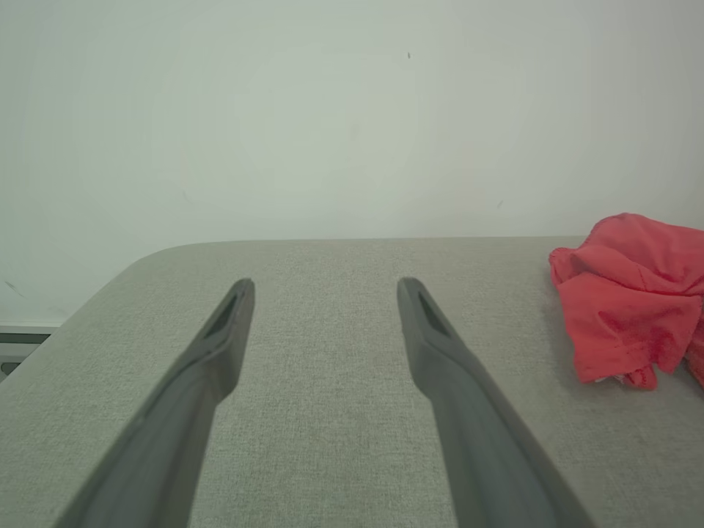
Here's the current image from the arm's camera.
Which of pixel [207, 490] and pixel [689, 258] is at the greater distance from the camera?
pixel [689, 258]
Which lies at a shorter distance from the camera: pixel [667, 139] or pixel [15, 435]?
pixel [15, 435]
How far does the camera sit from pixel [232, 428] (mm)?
240 mm
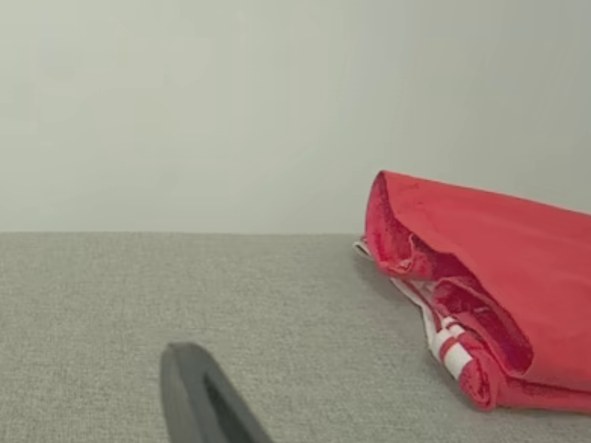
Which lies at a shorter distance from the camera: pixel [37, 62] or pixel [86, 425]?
pixel [86, 425]
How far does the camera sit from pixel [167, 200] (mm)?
664 mm
